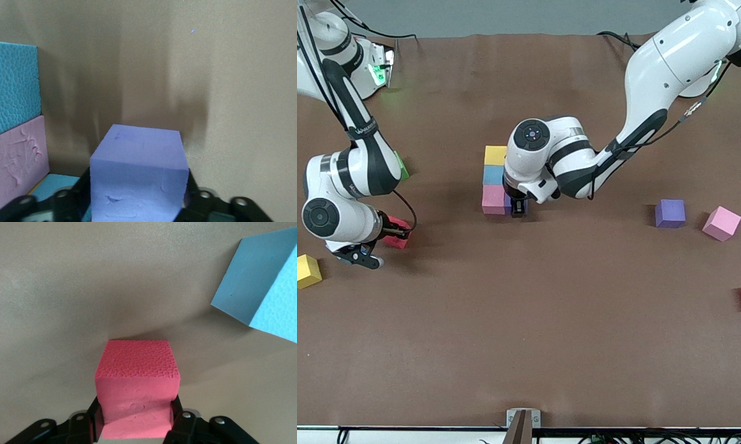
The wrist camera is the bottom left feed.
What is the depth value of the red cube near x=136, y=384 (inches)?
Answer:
4.9 in
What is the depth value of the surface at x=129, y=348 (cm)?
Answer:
15.9 cm
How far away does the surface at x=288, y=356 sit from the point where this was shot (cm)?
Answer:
19.3 cm
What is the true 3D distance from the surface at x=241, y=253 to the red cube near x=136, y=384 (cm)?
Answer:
12.9 cm
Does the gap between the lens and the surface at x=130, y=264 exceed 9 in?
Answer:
nope
